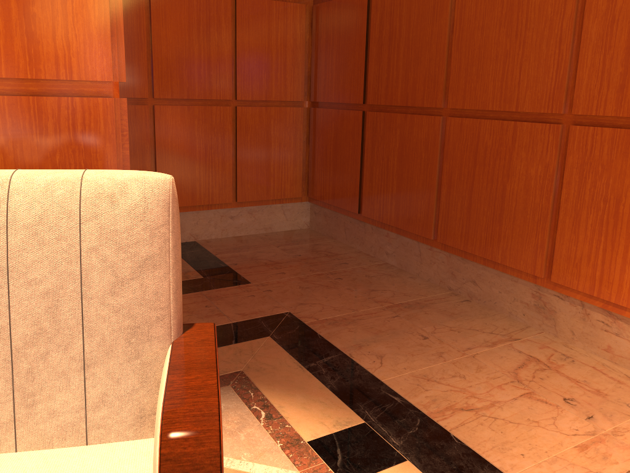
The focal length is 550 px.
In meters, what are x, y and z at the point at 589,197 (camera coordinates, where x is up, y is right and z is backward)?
(0.08, 1.23, -2.45)

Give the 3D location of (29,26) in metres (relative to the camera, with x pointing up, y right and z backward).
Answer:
(0.53, -0.81, -1.54)

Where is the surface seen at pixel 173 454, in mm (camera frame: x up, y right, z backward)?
(-396, -233, -900)

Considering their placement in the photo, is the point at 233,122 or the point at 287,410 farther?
the point at 233,122

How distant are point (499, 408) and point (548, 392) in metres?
0.27

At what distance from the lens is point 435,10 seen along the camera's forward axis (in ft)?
10.4

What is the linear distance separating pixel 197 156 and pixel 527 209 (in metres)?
2.43

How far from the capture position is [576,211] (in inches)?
98.7

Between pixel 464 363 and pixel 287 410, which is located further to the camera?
pixel 464 363

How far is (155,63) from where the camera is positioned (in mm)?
3834

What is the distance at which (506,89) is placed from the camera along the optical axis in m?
2.79

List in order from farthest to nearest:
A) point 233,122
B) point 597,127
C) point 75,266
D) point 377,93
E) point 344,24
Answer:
point 233,122
point 344,24
point 377,93
point 597,127
point 75,266

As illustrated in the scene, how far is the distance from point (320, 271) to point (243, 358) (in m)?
1.30

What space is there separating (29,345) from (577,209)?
227 cm

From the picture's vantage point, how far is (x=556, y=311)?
107 inches

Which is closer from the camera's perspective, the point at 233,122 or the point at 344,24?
the point at 344,24

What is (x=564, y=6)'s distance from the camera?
8.11ft

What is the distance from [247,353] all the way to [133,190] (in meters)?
1.42

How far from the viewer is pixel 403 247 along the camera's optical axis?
3701mm

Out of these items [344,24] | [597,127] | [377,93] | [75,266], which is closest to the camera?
[75,266]

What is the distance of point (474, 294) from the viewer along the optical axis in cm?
317

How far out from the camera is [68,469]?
111 centimetres

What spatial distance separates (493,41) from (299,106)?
197cm
